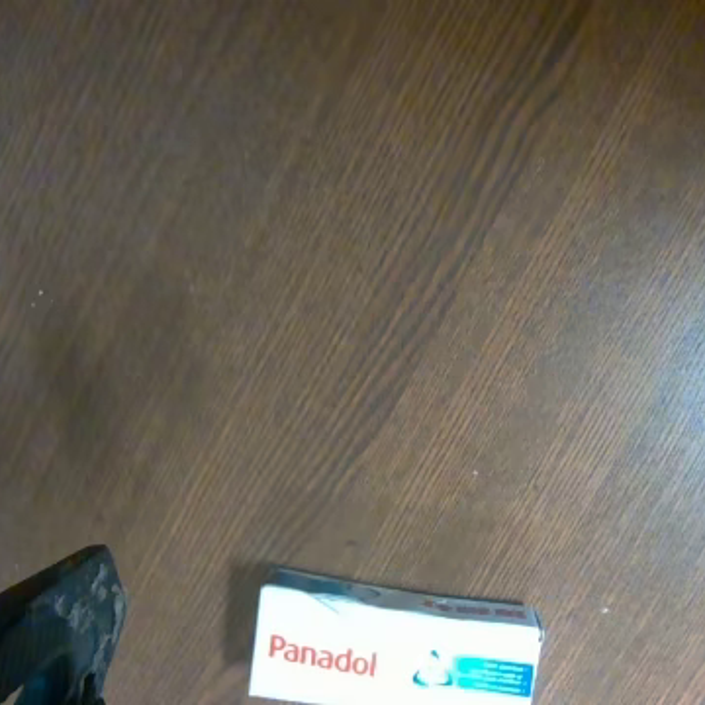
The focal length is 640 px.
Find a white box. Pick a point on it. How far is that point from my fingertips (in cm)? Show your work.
Where the fingertips would meet: pixel (425, 583), depth ≈ 9.5 cm
White box: pixel (361, 643), depth ≈ 26.7 cm
Forward = object depth − fingertip depth = 26.7 − 9.5 = 17.2 cm
Right of the fingertips ≈ -2.8 cm
Down from the fingertips ≈ 8.9 cm
Distance = √(forward² + right² + down²) = √(17.2² + (-2.8)² + 8.9²) = 19.6 cm
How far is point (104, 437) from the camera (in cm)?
29.9
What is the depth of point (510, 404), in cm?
28.9
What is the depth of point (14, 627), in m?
0.068
